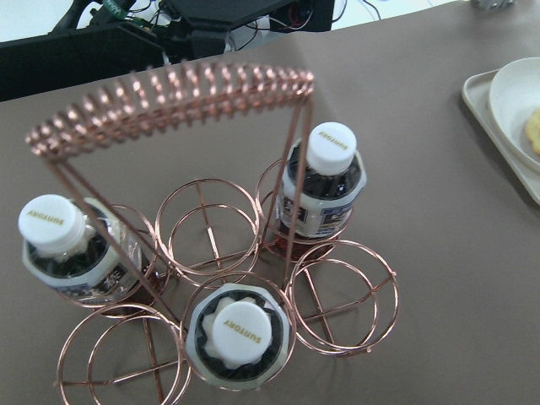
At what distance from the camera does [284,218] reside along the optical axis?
12.81 inches

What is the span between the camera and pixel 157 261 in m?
0.397

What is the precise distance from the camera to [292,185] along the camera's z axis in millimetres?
277

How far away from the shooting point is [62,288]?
0.796ft

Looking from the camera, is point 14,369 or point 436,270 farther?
point 436,270

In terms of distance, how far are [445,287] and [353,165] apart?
0.786 ft

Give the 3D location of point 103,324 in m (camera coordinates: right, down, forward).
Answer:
(-0.170, 0.122, 0.399)

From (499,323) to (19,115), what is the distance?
2.031 ft

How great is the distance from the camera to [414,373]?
1.292 ft

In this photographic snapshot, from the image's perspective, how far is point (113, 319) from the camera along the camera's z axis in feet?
1.314

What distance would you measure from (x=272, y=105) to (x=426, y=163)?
41.3 centimetres

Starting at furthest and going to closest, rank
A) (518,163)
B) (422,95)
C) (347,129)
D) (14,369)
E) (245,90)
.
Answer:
(422,95)
(518,163)
(14,369)
(347,129)
(245,90)

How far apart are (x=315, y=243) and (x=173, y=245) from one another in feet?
0.592

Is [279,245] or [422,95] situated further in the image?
[422,95]

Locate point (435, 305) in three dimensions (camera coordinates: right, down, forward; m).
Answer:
(0.178, 0.109, 0.423)

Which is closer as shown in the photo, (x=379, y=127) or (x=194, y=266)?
(x=194, y=266)

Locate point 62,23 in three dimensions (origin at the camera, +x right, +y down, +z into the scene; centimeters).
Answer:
(-33.9, -29.6, 63.8)

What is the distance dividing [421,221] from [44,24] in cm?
72.7

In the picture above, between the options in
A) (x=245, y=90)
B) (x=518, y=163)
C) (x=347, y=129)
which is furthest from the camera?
(x=518, y=163)

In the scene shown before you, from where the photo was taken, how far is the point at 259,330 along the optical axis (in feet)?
0.647

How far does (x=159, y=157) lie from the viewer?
48.4 cm

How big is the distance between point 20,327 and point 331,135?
366 millimetres

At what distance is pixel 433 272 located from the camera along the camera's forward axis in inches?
17.29
